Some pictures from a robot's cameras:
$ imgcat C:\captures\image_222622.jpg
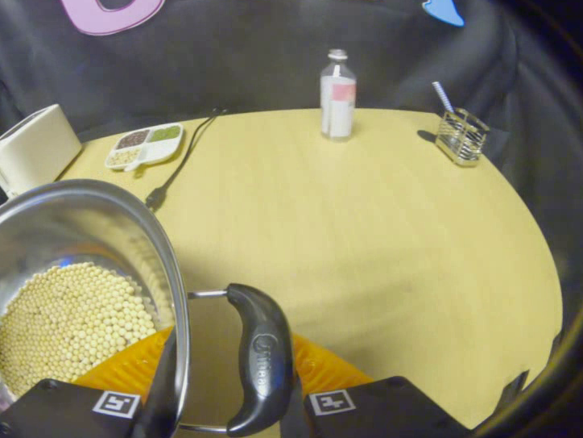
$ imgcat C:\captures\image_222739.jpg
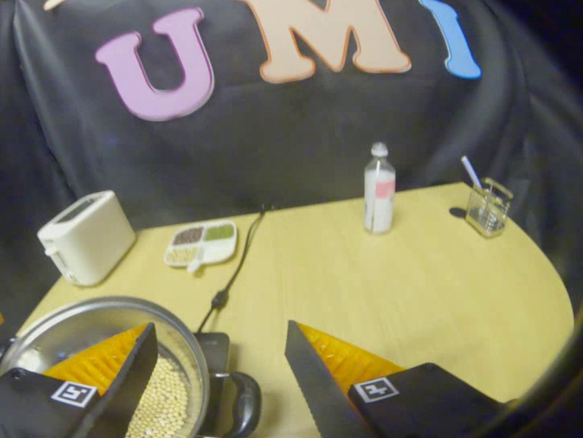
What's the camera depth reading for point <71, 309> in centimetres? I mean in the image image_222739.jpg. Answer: 19.4 centimetres
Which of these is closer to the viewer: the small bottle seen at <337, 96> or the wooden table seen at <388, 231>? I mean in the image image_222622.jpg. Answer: the wooden table
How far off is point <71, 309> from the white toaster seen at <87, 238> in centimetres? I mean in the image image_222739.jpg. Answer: 22.8 centimetres
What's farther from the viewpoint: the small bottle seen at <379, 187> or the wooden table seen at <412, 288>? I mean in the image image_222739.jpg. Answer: the small bottle
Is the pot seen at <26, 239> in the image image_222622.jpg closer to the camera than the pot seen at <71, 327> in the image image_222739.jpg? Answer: yep
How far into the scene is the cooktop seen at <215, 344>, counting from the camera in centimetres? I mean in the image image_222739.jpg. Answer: 24.7 centimetres
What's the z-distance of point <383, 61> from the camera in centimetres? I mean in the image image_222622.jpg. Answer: 48.5 centimetres
